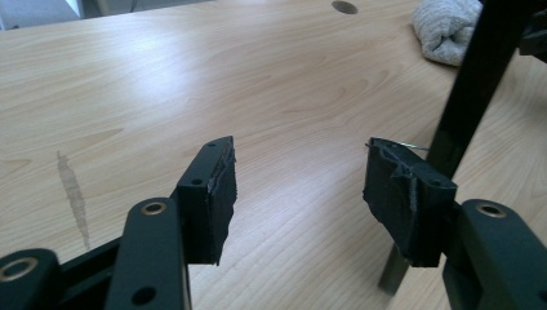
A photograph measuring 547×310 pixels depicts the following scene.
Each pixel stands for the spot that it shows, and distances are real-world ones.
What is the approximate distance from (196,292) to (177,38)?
30.2cm

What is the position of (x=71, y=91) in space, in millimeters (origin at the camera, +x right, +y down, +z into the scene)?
(-199, -63, 274)

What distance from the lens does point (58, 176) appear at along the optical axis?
220 mm

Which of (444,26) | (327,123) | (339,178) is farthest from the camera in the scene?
(444,26)

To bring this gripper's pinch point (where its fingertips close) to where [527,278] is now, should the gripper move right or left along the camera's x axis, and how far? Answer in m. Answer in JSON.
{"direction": "right", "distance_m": 0.035}

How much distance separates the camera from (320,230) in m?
0.23

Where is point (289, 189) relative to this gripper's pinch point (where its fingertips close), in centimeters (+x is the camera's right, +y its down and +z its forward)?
(0.4, 2.8, 13.8)

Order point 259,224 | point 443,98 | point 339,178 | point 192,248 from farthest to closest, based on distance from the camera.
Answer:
point 443,98, point 339,178, point 259,224, point 192,248

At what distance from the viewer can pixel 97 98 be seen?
0.898ft

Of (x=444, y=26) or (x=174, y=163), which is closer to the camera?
(x=174, y=163)

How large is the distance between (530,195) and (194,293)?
0.35 meters

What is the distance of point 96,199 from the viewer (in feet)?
0.70

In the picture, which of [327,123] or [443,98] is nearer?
[327,123]

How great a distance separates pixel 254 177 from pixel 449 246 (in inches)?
7.45

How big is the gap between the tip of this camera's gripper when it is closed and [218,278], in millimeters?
129

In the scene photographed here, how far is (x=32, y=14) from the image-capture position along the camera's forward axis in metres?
1.32

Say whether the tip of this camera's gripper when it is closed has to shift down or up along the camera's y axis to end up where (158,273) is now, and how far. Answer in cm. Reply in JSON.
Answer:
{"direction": "down", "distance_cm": 2.0}

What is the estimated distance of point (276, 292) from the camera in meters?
0.20

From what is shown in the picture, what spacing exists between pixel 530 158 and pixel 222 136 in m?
0.36

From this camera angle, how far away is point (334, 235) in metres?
0.23

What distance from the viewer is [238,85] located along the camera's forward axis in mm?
320

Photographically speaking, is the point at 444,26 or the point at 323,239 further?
the point at 444,26

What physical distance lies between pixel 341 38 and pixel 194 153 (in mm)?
304

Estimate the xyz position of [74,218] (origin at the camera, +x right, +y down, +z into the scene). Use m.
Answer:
(-0.146, 0.047, 0.203)

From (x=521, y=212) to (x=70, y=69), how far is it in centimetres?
48.8

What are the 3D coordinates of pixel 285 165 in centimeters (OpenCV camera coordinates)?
(1.2, 1.0, 26.4)

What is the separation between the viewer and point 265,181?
0.25 meters
